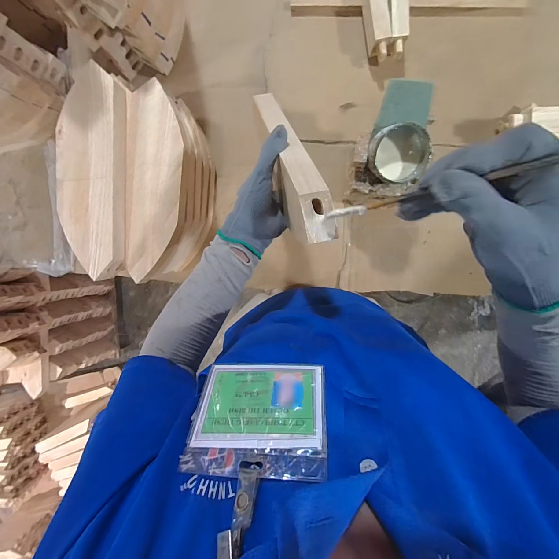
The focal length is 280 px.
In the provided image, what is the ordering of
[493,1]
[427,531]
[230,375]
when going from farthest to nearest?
[493,1], [230,375], [427,531]

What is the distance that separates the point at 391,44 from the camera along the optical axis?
522mm

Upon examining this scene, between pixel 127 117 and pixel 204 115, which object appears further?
pixel 204 115

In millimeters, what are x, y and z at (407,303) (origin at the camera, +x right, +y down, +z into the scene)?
(609, 114, 1311)

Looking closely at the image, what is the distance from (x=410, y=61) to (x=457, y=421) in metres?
0.671

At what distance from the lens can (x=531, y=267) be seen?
185 millimetres

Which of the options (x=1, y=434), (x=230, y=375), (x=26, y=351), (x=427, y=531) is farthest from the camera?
(x=1, y=434)

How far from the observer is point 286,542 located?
5.56 inches

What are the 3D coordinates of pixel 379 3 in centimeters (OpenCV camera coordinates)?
(18.2, -50.4, 50.3)

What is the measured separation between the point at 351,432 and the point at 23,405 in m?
1.762

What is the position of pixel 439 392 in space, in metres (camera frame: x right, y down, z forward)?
(0.138, 0.098, 0.238)

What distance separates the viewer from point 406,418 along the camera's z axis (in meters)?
0.217

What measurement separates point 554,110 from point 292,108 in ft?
1.550

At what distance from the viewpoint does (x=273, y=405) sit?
211 mm

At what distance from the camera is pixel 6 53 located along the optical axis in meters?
0.501

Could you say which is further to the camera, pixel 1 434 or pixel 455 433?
pixel 1 434

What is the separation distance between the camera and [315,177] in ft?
0.906

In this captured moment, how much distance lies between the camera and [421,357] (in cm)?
26.9

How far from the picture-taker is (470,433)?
8.30 inches

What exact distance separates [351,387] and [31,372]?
124.0 cm

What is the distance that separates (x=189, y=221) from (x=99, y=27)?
375 mm

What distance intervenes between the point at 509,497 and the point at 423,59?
2.334ft
